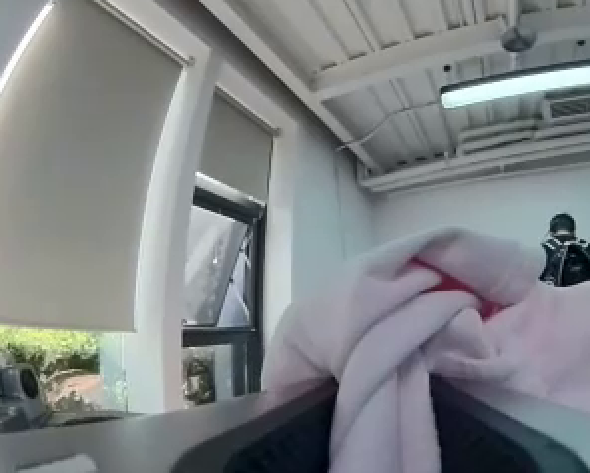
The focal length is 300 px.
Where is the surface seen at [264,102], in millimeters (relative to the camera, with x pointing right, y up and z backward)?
(-241, 903, -2016)

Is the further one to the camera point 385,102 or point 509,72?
point 385,102

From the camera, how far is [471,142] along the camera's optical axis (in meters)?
2.405

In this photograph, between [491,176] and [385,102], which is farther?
[491,176]

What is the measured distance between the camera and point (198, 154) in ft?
4.914

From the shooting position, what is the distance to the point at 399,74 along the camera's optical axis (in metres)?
1.753

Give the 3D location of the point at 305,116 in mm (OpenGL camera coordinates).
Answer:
(57, 959, -2362)

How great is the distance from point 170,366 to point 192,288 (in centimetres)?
74.9

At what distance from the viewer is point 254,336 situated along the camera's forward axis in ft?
6.621

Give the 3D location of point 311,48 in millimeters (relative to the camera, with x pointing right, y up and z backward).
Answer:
(54, 1285, -1902)

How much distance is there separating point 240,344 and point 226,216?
2.755 ft

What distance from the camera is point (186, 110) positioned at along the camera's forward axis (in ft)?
4.979

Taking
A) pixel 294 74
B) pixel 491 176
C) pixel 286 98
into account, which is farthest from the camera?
pixel 491 176

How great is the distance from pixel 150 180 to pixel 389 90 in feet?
6.016

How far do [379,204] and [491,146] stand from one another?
139.2 cm

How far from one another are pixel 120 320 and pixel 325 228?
1575 millimetres

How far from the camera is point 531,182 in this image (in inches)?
92.63

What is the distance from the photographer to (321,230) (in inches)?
93.17

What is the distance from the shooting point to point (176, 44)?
1.544 metres

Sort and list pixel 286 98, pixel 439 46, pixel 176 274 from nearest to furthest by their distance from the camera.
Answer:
pixel 176 274 → pixel 439 46 → pixel 286 98

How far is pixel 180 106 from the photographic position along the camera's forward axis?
155.6cm

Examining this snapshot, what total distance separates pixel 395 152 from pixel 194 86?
2276mm

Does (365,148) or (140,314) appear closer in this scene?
(140,314)
